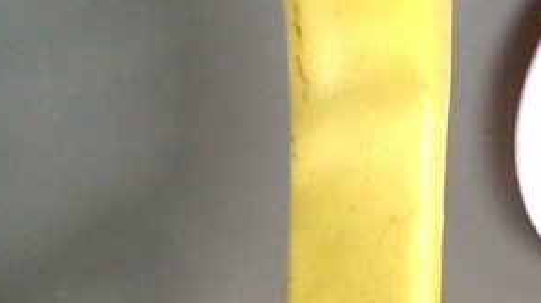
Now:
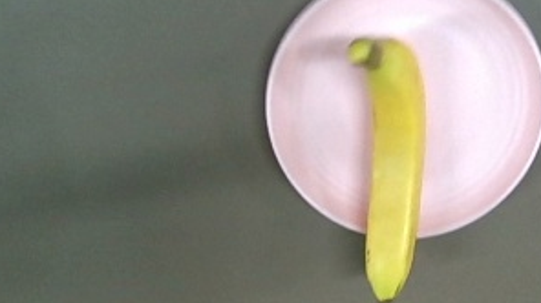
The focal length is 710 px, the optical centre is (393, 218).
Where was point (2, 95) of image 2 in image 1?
[80, 225]
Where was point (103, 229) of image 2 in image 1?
out of view
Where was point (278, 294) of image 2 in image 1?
out of view
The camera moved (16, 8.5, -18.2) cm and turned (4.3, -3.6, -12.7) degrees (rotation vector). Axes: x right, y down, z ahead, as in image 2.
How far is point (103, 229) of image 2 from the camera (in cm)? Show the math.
Match in image 1: out of view, so can't triangulate
Depth: about 54.9 cm
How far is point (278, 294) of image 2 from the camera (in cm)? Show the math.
Match in image 1: out of view, so can't triangulate
Depth: about 58.5 cm
